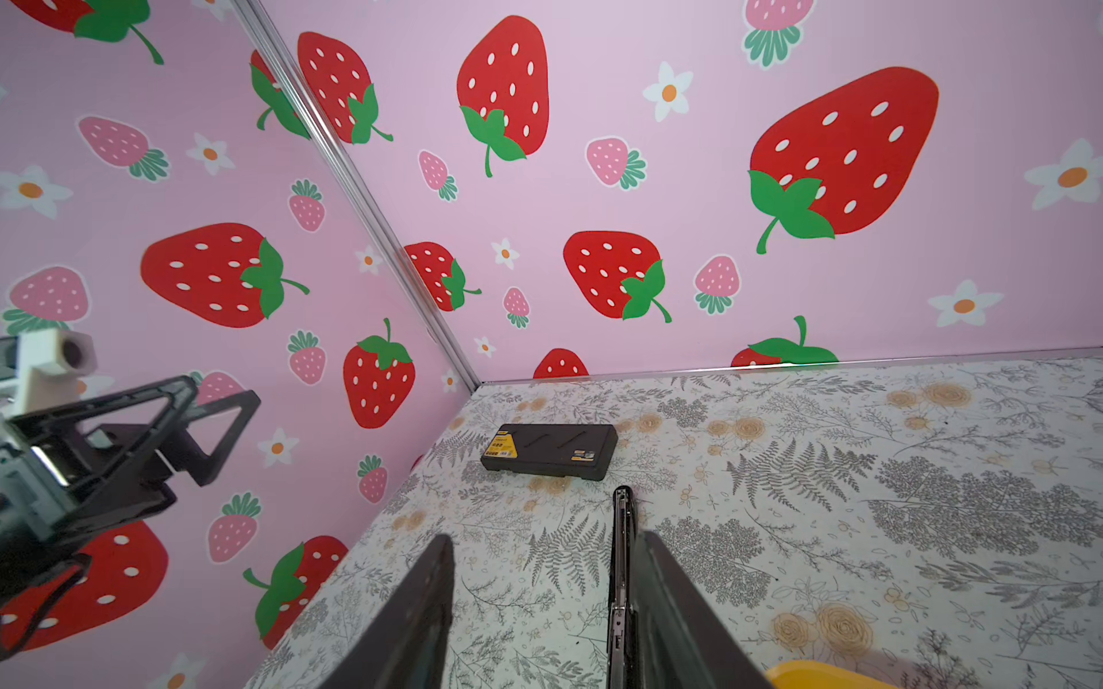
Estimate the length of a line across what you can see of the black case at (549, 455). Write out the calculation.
True size ≈ 8.8 cm
Endpoints: (549, 424), (549, 475)
Apparent size = 475 - 424 = 51 px
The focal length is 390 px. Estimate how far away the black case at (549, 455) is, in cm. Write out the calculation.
Depth = focal length × true size / apparent size = 390 × 8.8 / 51 = 67.3 cm
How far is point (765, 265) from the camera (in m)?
0.569
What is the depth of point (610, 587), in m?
0.424
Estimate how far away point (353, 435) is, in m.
0.798
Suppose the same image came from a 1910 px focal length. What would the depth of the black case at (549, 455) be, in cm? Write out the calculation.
Depth = focal length × true size / apparent size = 1910 × 8.8 / 51 = 329.6 cm
